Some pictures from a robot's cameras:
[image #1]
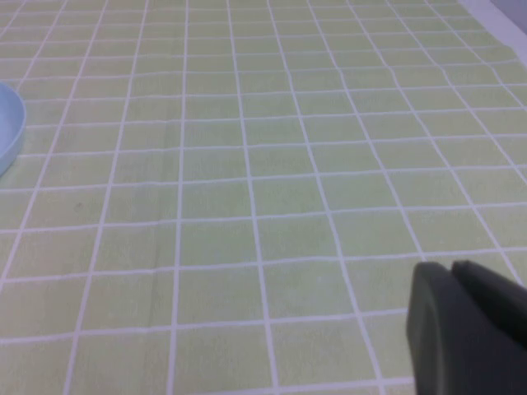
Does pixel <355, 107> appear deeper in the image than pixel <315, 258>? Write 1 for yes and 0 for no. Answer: 1
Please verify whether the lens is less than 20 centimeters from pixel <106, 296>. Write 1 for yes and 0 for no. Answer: 0
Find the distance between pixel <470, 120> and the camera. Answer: 43.7 centimeters.
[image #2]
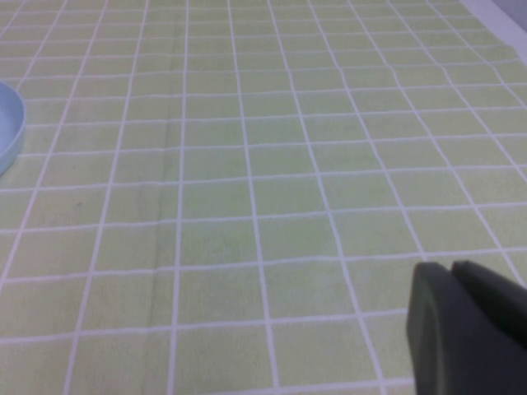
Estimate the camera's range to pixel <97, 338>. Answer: 26.5 centimeters.
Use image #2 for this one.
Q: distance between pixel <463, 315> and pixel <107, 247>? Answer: 26.0 centimeters.
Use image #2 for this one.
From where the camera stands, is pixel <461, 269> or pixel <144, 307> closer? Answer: Pixel <461, 269>.
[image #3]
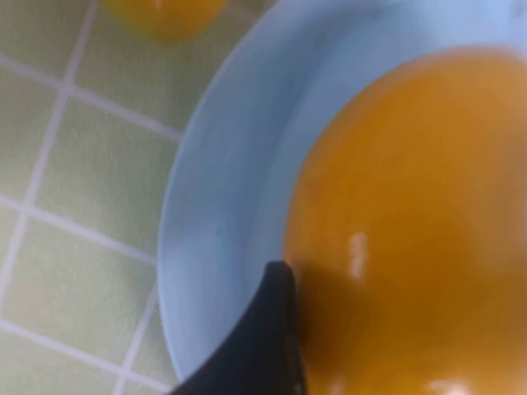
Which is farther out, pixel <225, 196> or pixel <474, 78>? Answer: Pixel <225, 196>.
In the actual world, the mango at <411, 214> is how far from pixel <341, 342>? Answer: 3.1 centimeters.
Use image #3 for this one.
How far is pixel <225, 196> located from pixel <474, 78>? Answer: 7.6 centimeters.
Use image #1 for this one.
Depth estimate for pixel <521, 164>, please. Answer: 38.9 centimeters.
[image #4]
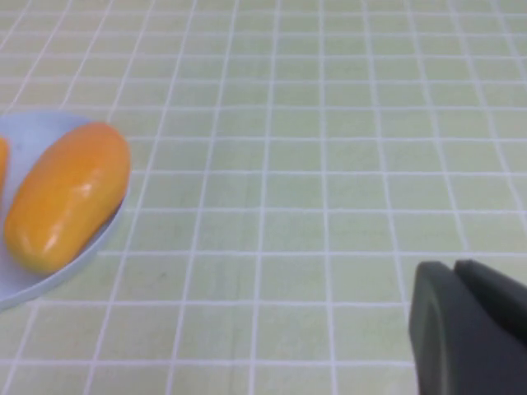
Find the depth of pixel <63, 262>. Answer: 33.5 centimeters.
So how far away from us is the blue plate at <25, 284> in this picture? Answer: 34.9 centimeters.
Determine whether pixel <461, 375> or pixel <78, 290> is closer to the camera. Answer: Pixel <461, 375>.
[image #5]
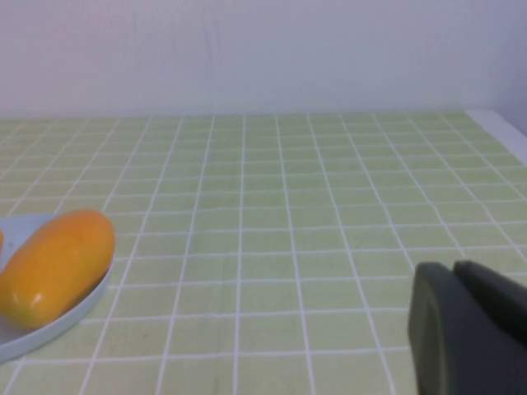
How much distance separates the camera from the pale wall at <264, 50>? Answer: 75.7 centimeters.
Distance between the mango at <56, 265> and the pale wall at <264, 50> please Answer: 50.3 centimeters.
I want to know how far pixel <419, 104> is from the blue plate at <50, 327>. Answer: 66.2 centimeters.
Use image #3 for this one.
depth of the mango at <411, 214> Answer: 10.5 centimeters.
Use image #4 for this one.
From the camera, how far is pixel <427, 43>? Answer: 55.6 centimeters.
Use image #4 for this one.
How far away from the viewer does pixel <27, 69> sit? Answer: 53.8 centimeters.
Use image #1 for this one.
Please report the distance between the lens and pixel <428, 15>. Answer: 62.3 centimeters.
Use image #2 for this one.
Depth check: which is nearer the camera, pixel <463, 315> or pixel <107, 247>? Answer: Pixel <463, 315>.
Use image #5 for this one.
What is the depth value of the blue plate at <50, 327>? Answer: 35.5 centimeters.
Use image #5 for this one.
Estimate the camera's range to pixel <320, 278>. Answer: 43.0 centimeters.
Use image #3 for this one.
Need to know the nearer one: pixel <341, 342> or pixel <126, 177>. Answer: Pixel <341, 342>.
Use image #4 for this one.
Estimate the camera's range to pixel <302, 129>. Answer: 46.7 centimeters.
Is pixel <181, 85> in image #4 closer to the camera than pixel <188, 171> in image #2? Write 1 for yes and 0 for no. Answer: 0
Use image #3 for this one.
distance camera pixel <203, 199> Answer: 15.3 centimeters.
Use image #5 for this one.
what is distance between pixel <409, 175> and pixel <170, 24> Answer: 40.6 centimeters.
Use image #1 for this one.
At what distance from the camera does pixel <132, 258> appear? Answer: 30.8 centimeters.
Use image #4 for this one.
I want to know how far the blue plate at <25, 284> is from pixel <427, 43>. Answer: 46.7 centimeters.
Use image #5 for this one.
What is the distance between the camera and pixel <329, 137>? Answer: 73.3 centimeters.
